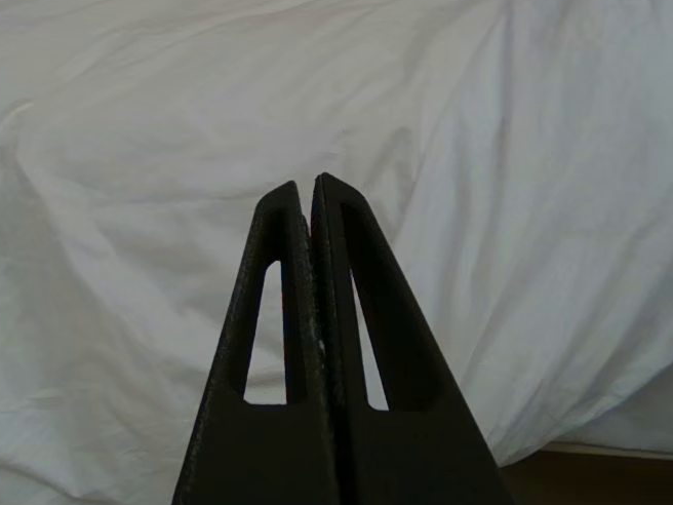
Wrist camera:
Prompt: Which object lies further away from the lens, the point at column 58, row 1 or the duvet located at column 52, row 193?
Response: point at column 58, row 1

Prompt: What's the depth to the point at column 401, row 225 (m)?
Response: 0.454

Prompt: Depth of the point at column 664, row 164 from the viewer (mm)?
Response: 431

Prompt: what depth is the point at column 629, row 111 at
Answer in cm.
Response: 44.6

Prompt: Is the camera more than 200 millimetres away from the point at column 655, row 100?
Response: yes

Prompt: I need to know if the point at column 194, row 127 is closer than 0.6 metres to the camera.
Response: yes

